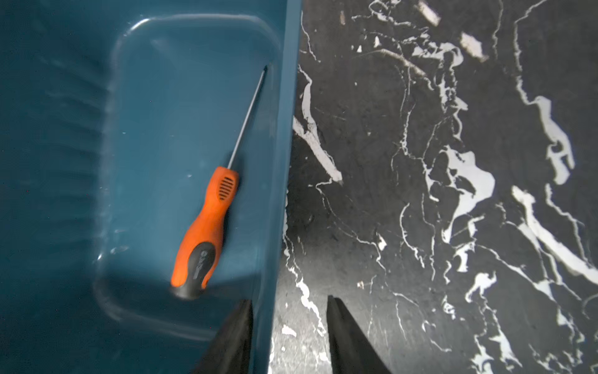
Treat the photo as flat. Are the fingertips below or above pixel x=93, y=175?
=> below
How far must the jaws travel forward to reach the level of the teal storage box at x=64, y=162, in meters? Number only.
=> 0.077
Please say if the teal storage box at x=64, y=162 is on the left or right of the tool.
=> left
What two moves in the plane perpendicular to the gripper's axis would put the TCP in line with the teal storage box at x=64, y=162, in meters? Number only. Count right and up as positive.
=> (-0.162, 0.038)
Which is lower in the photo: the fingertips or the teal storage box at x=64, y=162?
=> the fingertips
